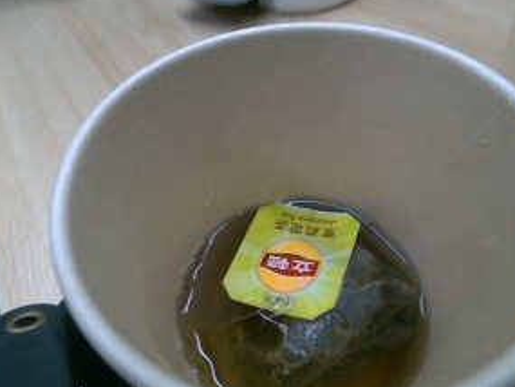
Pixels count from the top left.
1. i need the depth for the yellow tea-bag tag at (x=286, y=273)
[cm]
8.0
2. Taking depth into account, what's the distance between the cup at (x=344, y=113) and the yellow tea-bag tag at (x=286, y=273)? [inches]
1.3
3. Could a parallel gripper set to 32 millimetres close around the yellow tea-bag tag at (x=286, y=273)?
yes
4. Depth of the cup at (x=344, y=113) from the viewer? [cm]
7.3
